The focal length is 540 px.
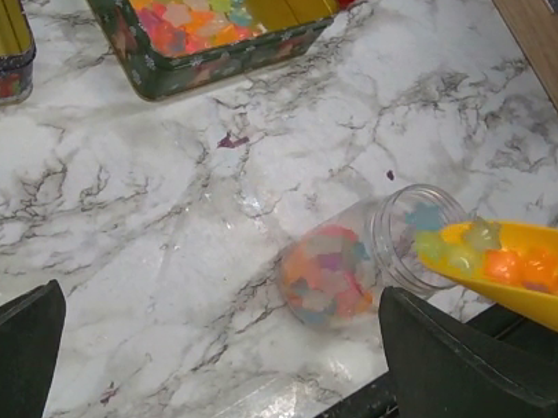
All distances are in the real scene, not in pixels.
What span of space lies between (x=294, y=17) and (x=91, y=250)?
263 mm

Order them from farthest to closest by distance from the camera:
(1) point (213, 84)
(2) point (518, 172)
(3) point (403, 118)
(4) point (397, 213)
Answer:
(2) point (518, 172), (3) point (403, 118), (1) point (213, 84), (4) point (397, 213)

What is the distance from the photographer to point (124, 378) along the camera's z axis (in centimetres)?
32.5

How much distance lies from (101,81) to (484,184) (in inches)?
14.13

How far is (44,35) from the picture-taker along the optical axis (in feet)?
1.236

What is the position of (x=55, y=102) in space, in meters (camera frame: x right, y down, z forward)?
(-0.154, -0.073, 0.364)

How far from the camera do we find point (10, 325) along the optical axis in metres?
0.110

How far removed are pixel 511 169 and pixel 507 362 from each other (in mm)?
501

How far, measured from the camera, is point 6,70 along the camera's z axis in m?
0.314

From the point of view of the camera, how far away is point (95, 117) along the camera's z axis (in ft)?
1.225

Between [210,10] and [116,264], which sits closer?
[116,264]

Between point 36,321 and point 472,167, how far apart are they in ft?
1.548

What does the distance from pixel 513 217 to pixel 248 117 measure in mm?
280

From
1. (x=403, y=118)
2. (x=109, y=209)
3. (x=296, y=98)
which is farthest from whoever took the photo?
(x=403, y=118)

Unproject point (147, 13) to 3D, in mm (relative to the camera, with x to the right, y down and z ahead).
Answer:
(-98, -145, 399)

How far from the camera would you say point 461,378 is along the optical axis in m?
0.096

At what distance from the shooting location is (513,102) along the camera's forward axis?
1.924 ft

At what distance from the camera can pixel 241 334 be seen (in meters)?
0.368

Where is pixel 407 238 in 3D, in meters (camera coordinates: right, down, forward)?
(0.069, 0.016, 0.295)

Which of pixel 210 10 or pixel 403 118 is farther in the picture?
pixel 403 118

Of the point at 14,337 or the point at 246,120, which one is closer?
the point at 14,337

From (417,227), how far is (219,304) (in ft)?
0.480

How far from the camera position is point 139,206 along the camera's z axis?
366mm
